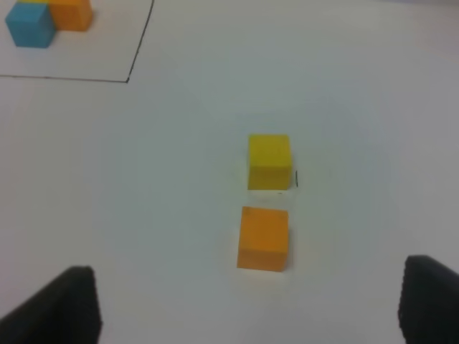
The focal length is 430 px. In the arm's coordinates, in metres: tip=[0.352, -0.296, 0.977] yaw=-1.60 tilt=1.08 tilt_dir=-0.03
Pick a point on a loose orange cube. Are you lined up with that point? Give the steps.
Loose orange cube: at (263, 237)
Where the gripper would land if lowered straight down: below the picture
Offset right in the picture ~ 0.022 m
Offset up in the picture ~ 0.134 m
Picture right, in the arm's axes = (cos(yaw), sin(yaw)) = (cos(-1.60), sin(-1.60)) = (-0.029, -1.000)
Picture up, in the arm's axes = (-sin(yaw), cos(yaw)) = (1.000, -0.029)
Move = offset right * picture right + offset up * picture up = 0.022 * (-0.029, -1.000) + 0.134 * (1.000, -0.029) = (0.133, -0.026) m
New position = tip + move = (0.352, -0.296) + (0.133, -0.026) = (0.485, -0.322) m
Length of the move = sqrt(0.133**2 + (-0.026)**2) = 0.136 m
Lined up (within 0.02 m)? 0.136 >= 0.02, so no
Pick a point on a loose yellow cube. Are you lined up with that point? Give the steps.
Loose yellow cube: at (269, 162)
Where the gripper would land if lowered straight down: below the picture
Offset right in the picture ~ 0.033 m
Offset up in the picture ~ 0.212 m
Picture right, in the arm's axes = (cos(yaw), sin(yaw)) = (cos(-1.60), sin(-1.60)) = (-0.029, -1.000)
Picture up, in the arm's axes = (-sin(yaw), cos(yaw)) = (1.000, -0.029)
Move = offset right * picture right + offset up * picture up = 0.033 * (-0.029, -1.000) + 0.212 * (1.000, -0.029) = (0.211, -0.039) m
New position = tip + move = (0.352, -0.296) + (0.211, -0.039) = (0.563, -0.335) m
Length of the move = sqrt(0.211**2 + (-0.039)**2) = 0.215 m
Lined up (within 0.02 m)? 0.215 >= 0.02, so no
